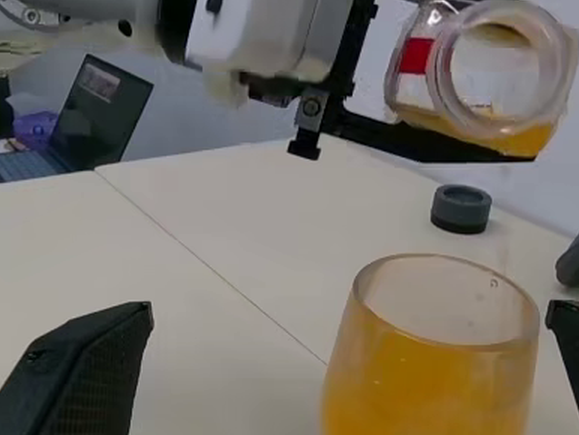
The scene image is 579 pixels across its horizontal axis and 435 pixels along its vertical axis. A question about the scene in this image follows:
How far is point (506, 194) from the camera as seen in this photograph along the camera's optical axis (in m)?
0.683

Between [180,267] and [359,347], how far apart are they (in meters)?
0.341

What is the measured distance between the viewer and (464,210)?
61.3cm

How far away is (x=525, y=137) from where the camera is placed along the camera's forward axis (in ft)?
0.583

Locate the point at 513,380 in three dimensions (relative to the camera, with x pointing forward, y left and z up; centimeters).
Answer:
(18.4, -7.2, -5.2)

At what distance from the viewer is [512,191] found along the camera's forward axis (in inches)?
26.68

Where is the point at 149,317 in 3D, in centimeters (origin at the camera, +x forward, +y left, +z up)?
(9.9, 2.4, -1.7)

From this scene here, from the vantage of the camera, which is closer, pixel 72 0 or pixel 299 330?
pixel 72 0

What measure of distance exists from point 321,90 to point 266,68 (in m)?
0.045

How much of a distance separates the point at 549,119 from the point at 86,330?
14.5cm

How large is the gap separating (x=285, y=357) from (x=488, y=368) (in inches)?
9.63

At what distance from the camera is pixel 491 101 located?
0.579 ft

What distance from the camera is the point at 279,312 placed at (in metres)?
0.463

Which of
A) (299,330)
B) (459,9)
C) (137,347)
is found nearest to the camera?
(137,347)

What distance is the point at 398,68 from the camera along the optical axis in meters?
0.189

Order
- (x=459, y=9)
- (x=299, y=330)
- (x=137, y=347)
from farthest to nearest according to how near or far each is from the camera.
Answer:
(x=299, y=330)
(x=459, y=9)
(x=137, y=347)

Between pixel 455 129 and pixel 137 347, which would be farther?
pixel 455 129

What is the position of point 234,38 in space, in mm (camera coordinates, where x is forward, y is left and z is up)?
(144, 13, 42)

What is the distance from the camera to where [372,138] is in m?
0.210

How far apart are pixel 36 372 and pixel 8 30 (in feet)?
0.558

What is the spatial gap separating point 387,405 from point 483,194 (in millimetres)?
487

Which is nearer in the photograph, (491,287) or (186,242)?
(491,287)

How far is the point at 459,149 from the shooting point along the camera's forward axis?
0.205 metres
